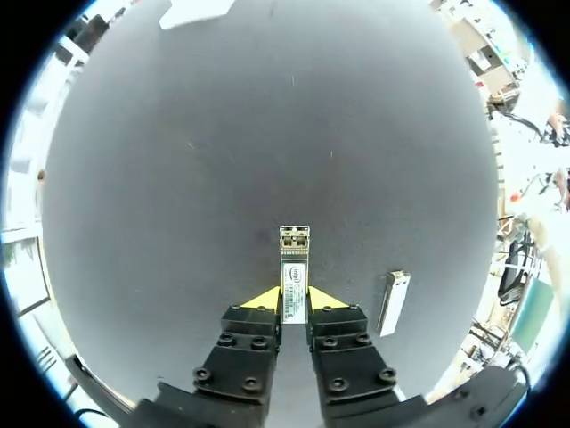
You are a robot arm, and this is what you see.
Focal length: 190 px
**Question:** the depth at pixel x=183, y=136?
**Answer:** ~10.0 centimetres

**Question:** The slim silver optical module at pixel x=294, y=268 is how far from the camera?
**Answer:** ~9.8 centimetres

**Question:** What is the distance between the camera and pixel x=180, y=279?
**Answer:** ~10.6 centimetres

